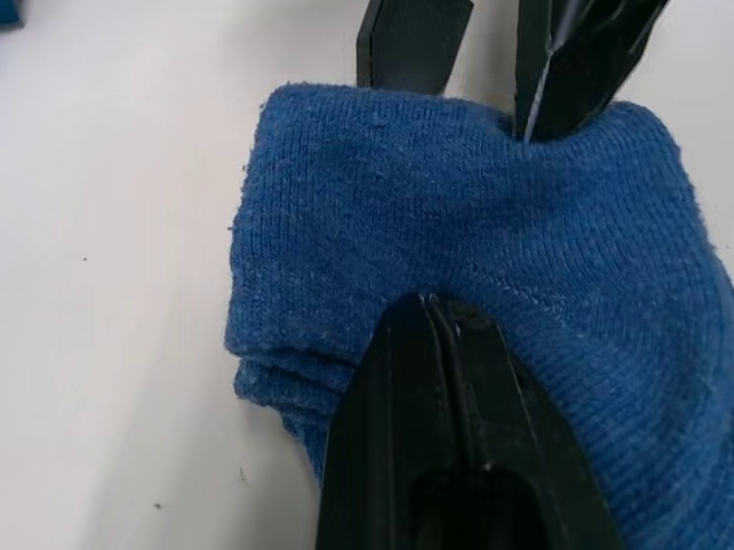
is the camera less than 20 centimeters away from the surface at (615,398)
Yes.
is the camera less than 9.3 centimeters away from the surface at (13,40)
No.
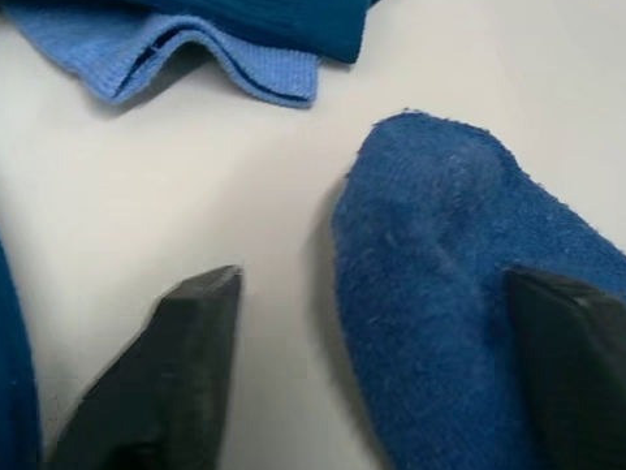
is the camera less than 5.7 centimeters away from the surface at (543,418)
No.
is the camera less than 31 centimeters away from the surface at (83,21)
Yes.
